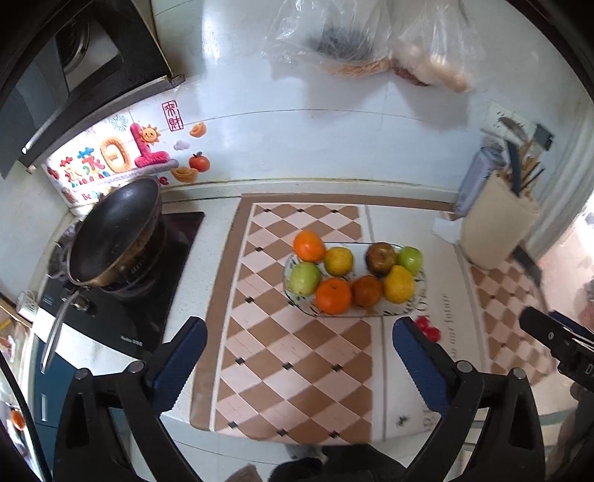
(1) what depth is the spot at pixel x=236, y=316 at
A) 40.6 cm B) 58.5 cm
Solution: A
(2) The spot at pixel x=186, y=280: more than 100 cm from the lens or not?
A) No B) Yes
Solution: A
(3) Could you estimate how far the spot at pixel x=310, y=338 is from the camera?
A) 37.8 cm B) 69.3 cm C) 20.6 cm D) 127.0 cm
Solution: A
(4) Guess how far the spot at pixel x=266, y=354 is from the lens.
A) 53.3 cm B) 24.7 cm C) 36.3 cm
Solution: C
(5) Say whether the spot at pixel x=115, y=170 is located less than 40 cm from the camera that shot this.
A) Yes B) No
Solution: B
